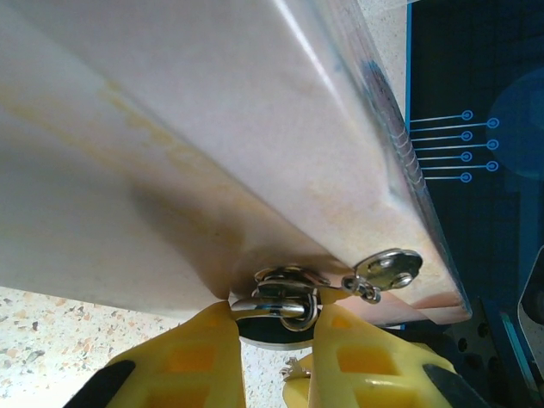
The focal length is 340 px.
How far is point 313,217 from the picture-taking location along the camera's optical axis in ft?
0.207

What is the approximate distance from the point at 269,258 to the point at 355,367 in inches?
1.15

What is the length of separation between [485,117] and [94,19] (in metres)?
0.678

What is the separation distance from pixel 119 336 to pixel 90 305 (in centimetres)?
2.4

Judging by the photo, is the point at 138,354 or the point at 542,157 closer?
the point at 138,354

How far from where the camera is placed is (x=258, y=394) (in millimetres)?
255

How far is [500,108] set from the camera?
1.840 ft

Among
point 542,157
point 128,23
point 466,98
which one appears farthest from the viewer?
point 466,98

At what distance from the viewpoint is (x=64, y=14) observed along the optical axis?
0.033 metres

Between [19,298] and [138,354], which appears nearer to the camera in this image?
[138,354]

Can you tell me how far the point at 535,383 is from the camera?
0.439 ft

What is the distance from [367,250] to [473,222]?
606 mm

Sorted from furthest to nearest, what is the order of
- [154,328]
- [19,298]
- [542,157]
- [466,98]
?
[466,98]
[542,157]
[154,328]
[19,298]

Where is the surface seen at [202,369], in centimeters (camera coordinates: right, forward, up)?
(-1.3, 6.3, -3.1)

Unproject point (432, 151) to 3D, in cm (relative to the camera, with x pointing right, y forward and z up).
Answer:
(30.0, 62.1, 9.7)

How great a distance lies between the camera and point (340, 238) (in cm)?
6.9

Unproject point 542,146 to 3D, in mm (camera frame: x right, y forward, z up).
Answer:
(432, 527, 91)

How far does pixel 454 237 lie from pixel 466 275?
6.8cm

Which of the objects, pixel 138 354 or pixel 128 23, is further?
pixel 138 354

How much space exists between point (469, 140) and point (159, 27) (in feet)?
2.186

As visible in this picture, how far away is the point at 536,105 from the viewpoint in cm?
53.2

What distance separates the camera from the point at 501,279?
21.86 inches

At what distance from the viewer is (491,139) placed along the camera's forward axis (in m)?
0.568
